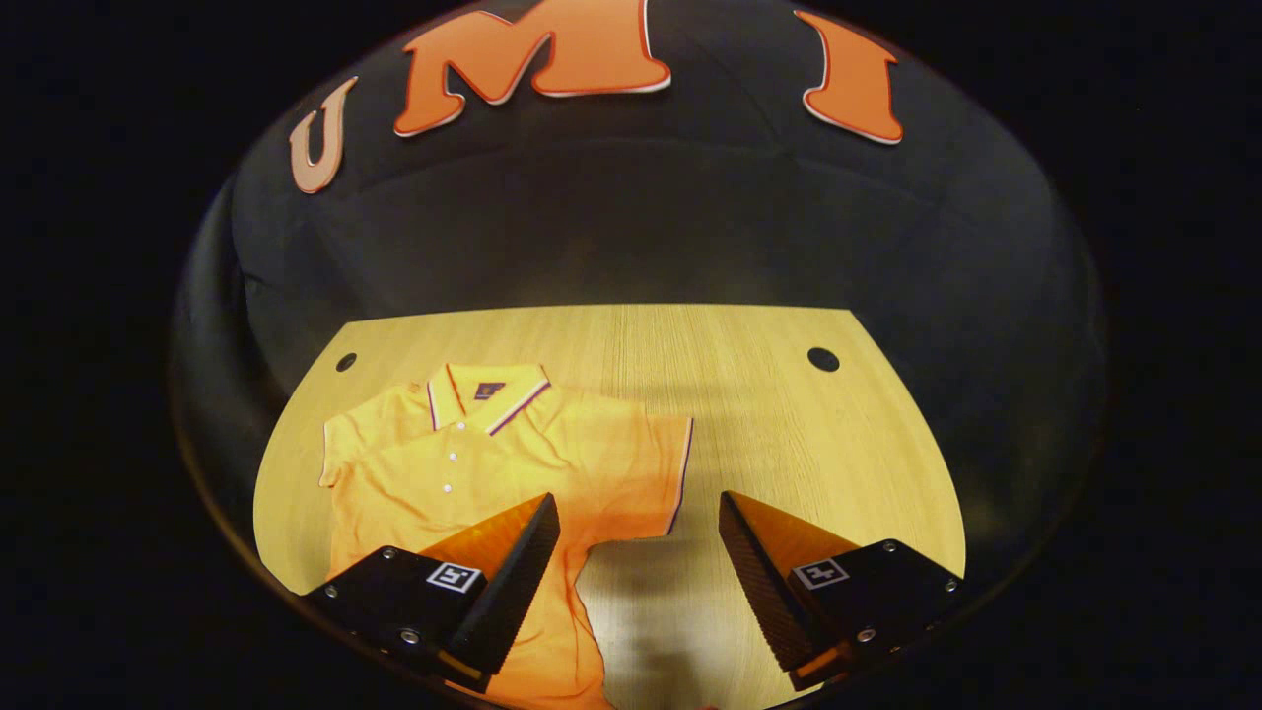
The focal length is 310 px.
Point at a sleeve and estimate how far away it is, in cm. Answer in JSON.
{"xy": [633, 447], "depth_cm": 31.0}
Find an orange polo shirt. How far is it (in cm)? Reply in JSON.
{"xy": [470, 440], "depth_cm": 30.7}
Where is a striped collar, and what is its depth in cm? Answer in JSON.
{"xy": [479, 392], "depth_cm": 37.0}
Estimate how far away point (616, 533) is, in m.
0.241
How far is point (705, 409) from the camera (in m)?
0.343
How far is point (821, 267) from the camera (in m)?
0.407
